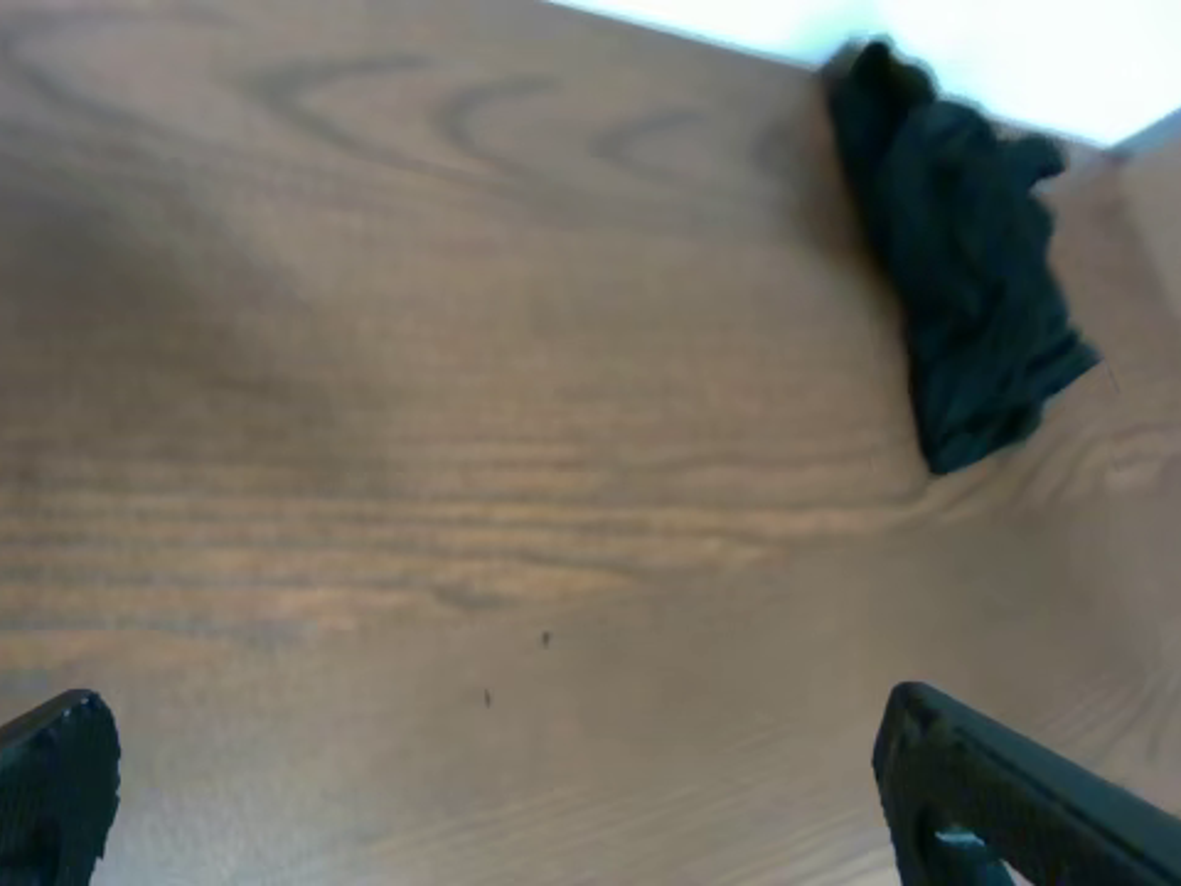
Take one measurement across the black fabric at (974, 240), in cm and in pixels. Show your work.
Actual size ≈ 26.3 cm
Opposite edges: (929, 76), (1028, 434)
Apparent size = √((1028 − 929)² + (434 − 76)²) = 371 px
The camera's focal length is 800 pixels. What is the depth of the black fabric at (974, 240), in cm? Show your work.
Distance from the camera = focal length × actual size ÷ apparent size = 800 × 26.3 ÷ 371 = 56.7 cm
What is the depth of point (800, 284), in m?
0.515
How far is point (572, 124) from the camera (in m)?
0.459
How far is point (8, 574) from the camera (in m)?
0.264
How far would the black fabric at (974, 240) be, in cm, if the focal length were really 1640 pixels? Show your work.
Distance from the camera = focal length × actual size ÷ apparent size = 1640 × 26.3 ÷ 371 = 116.3 cm
